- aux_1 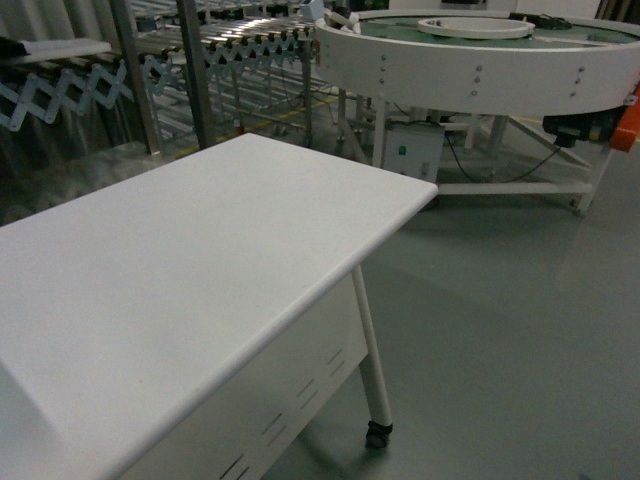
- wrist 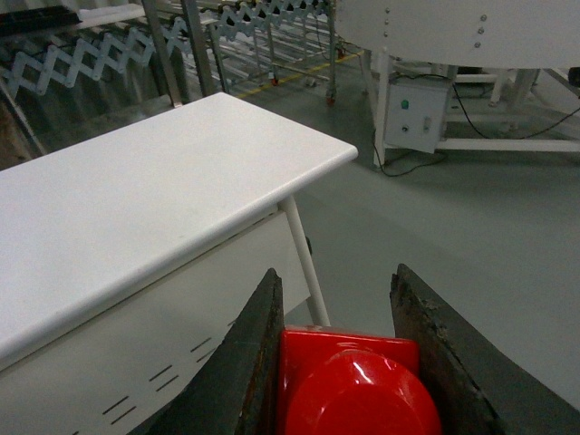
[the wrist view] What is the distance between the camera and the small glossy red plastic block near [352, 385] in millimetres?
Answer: 66
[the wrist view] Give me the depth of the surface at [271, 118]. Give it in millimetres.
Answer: 809
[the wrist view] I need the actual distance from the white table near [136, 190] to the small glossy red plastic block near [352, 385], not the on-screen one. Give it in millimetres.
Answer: 659
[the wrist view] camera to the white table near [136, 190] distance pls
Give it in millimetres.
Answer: 650
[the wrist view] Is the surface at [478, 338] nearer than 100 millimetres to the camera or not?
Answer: yes
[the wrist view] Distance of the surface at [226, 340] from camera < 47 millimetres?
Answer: no
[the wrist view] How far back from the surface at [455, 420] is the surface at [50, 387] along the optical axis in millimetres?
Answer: 455
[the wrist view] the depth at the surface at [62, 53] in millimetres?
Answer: 1460
